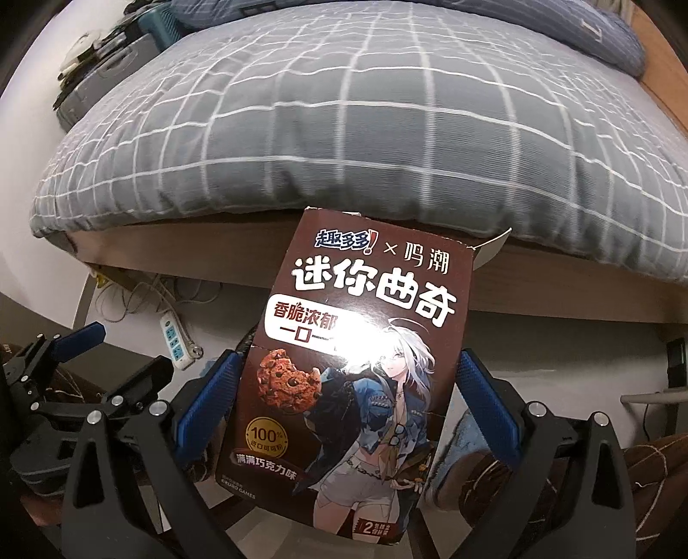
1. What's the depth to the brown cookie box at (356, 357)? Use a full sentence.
The brown cookie box at (356, 357) appears at a camera distance of 11cm.
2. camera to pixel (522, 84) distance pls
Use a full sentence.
From the lens, pixel (522, 84) is about 11cm away.
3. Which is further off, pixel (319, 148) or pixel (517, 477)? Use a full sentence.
Checking pixel (319, 148) against pixel (517, 477), the farther from the camera turns out to be pixel (319, 148).
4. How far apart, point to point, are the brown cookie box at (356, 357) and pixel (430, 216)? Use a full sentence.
Taking depth into account, the brown cookie box at (356, 357) and pixel (430, 216) are 9cm apart.
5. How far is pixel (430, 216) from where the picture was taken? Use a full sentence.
The camera depth at pixel (430, 216) is 15cm.
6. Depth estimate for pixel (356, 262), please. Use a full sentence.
The camera sees pixel (356, 262) at a depth of 12cm.
